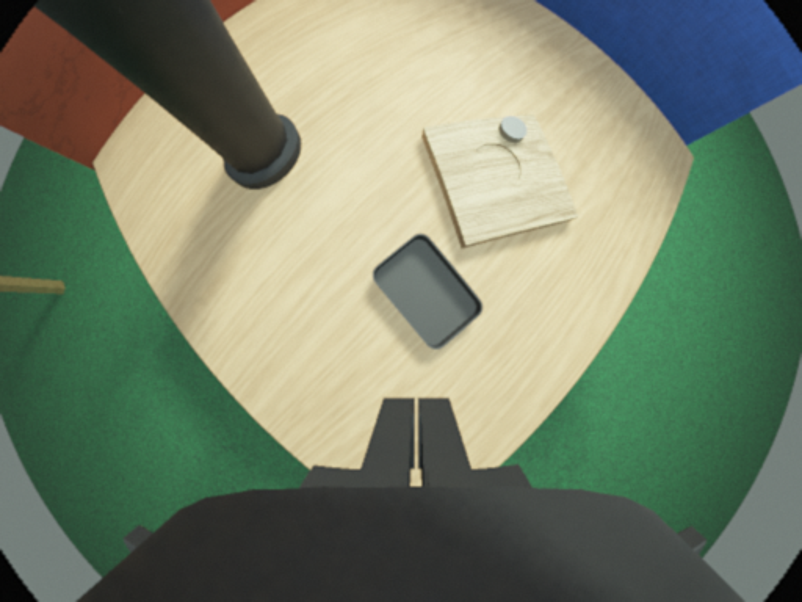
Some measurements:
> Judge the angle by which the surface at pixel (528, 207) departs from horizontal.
0 deg
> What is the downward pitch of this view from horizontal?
88 deg
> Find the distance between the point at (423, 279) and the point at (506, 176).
13.6 cm
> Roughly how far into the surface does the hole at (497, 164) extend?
0.3 cm
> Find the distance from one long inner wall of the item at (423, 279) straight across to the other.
6.0 cm
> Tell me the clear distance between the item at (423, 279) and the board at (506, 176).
2.2 cm
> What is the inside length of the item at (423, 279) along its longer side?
9.0 cm
